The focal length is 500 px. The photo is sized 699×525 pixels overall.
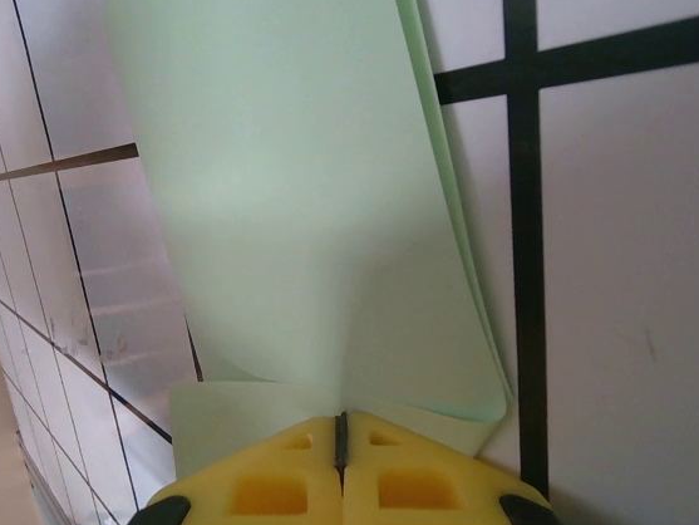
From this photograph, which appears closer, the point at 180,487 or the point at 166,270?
the point at 180,487

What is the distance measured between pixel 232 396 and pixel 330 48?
0.277ft

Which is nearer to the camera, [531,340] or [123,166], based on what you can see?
[531,340]

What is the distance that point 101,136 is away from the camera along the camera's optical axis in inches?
6.00

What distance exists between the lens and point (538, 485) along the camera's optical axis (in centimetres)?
6.9

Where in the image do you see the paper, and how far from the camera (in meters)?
(295,205), 0.091 meters

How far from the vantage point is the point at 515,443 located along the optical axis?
6.9 cm

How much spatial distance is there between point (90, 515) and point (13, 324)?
0.544 feet

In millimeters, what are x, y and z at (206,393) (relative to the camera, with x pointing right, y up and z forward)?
(-37, -34, 128)

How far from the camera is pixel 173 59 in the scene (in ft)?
0.36

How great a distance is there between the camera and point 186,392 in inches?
5.22

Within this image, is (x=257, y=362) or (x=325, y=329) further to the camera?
(x=257, y=362)

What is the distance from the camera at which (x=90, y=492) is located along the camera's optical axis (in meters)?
0.32

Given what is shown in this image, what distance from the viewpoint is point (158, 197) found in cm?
13.2

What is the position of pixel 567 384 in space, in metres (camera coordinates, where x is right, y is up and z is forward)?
(0.027, -0.015, 0.062)

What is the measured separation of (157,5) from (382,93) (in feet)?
0.23

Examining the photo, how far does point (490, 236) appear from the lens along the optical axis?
6.4 cm
